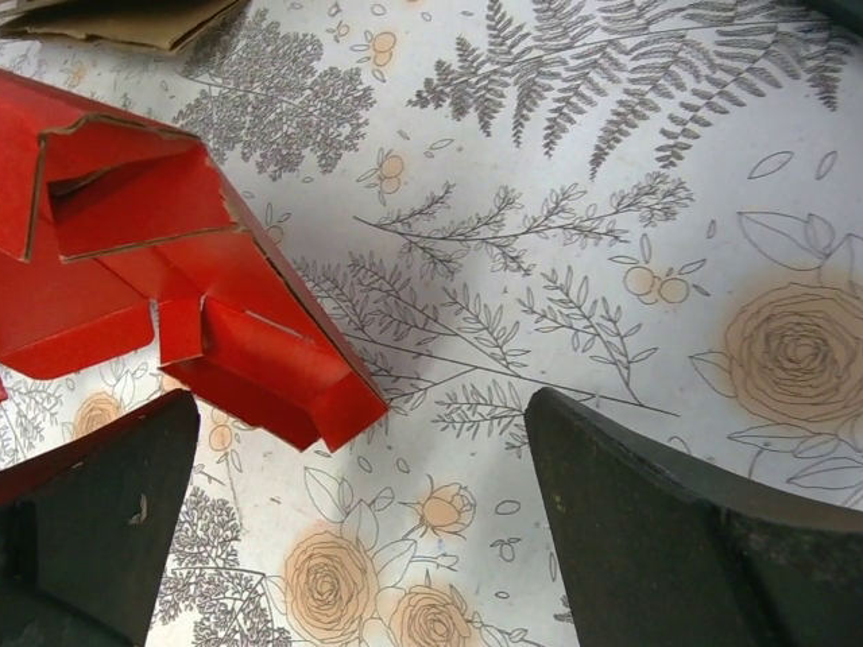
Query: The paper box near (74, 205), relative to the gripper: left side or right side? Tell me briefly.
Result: Looks like left.
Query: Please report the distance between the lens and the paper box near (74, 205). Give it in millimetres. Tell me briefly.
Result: Around 97 mm.
